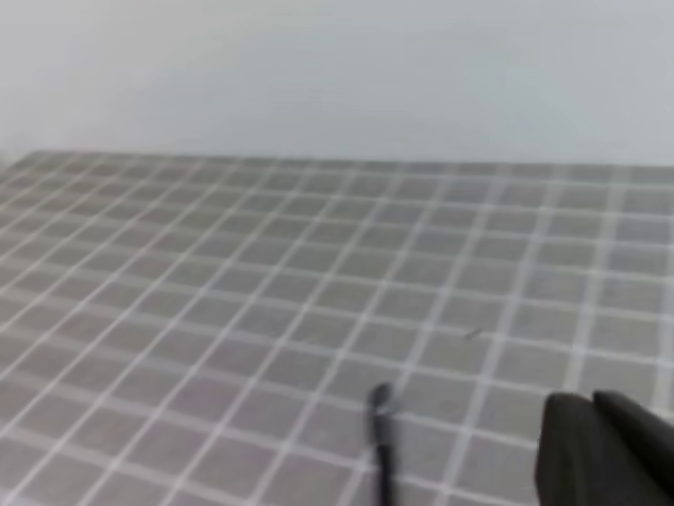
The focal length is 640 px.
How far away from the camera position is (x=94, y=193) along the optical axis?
627 millimetres

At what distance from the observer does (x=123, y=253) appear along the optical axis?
0.54m

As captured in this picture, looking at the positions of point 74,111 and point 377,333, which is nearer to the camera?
point 377,333

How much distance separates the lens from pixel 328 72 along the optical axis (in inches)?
22.90

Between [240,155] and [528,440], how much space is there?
1.374 feet

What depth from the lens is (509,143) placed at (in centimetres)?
56.4

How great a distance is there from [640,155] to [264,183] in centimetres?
32.6

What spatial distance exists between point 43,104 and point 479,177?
479mm

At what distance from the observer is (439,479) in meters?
0.34

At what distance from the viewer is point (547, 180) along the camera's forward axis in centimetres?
54.1

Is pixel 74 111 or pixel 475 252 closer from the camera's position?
pixel 475 252

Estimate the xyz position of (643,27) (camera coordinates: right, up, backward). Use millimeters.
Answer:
(233, 179, -473)

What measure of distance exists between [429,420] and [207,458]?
0.427 ft

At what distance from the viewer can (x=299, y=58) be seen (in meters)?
0.58

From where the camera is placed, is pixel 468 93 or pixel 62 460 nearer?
pixel 62 460

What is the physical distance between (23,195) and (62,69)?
13.9cm

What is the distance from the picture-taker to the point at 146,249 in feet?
1.77

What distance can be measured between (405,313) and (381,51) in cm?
24.2

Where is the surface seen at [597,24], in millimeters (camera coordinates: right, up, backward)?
(203, 186, -483)

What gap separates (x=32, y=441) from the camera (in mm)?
395

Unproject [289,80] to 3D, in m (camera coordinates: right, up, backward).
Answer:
(-0.035, 0.179, -0.600)
